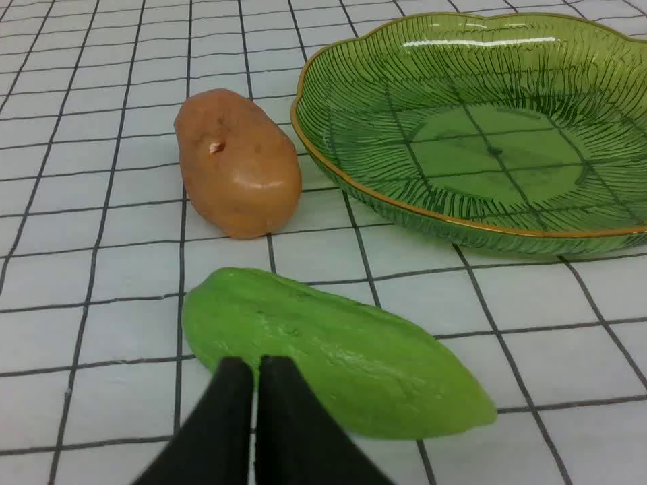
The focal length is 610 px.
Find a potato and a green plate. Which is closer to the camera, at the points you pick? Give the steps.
Potato: pixel (239, 162), depth ≈ 29.7 cm
Green plate: pixel (348, 155), depth ≈ 38.3 cm
Compare the depths: 29.7 < 38.3
Closer to the camera: potato
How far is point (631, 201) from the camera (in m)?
0.332
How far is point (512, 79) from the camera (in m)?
0.427
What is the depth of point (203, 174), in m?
0.307
